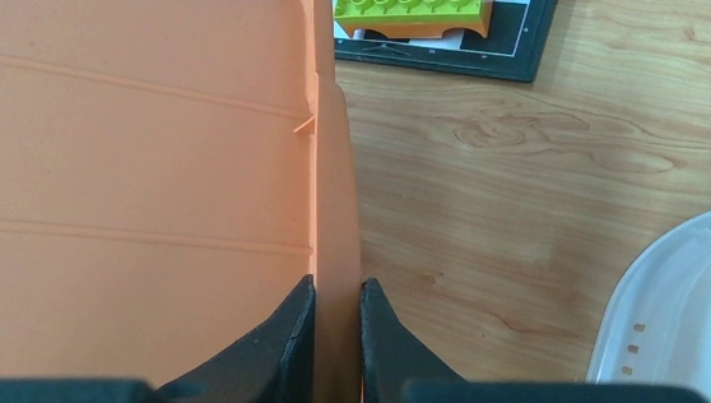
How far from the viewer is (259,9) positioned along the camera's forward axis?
0.579ft

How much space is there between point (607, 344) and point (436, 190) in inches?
5.36

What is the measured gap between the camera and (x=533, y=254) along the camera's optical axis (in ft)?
1.06

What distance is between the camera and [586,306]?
30.4 cm

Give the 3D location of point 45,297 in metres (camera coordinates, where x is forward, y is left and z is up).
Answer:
(0.136, 0.077, -0.024)

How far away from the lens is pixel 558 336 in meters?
0.31

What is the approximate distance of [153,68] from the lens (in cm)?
16.1

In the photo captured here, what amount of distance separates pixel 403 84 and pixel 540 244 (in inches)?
5.76

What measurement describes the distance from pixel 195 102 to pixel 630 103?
0.871 ft

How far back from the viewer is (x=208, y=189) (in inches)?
6.07

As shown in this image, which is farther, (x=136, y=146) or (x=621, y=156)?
(x=621, y=156)

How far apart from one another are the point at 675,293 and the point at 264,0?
248 millimetres

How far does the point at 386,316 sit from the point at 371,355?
0.80 inches

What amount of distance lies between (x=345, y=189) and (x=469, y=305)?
209mm

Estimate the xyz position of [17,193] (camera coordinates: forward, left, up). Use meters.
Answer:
(0.141, 0.087, 0.002)

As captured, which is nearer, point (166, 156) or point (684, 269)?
point (166, 156)

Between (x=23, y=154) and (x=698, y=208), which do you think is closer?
(x=23, y=154)

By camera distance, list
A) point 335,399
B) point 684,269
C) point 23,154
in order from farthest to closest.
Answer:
1. point 684,269
2. point 23,154
3. point 335,399

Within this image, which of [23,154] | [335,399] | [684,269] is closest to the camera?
[335,399]

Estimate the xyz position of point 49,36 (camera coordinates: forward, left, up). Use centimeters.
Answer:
(15.5, 8.6, 4.6)

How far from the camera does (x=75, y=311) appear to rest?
5.37 inches

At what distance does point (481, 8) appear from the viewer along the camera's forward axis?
32.3 cm

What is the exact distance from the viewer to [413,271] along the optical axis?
0.35m
